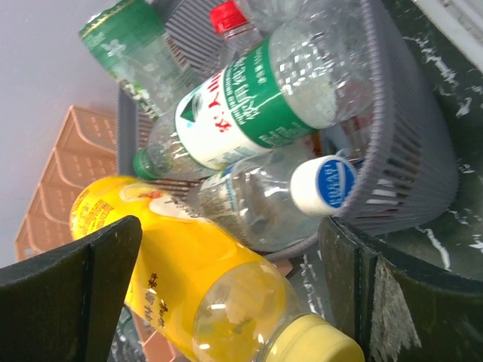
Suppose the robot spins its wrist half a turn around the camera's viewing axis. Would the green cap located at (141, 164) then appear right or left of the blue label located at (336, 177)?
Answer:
right
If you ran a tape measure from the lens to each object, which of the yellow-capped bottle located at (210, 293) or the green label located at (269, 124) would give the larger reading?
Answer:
the green label
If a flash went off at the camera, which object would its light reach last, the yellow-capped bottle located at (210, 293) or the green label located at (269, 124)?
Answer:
the green label
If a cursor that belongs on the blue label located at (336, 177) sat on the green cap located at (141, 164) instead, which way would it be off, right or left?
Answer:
left
